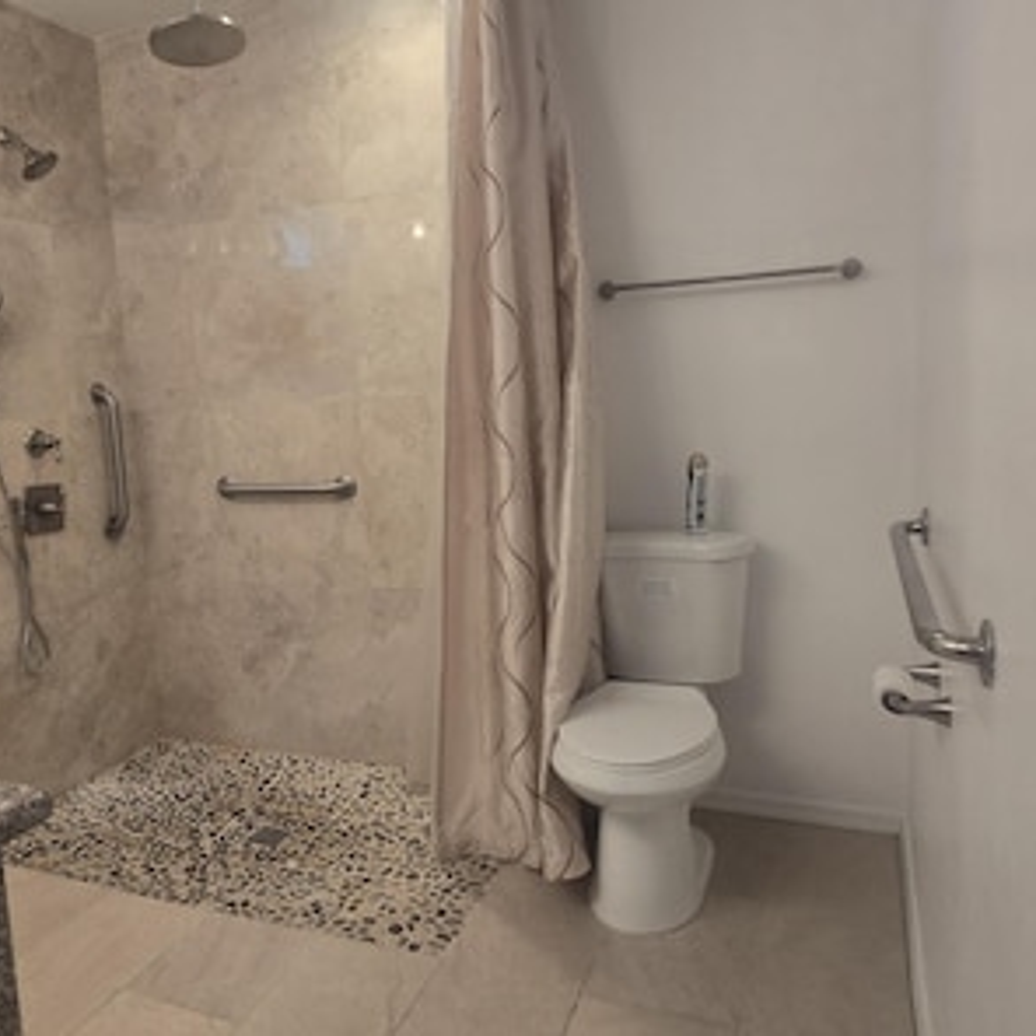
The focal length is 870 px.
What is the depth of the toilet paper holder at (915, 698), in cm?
119.5
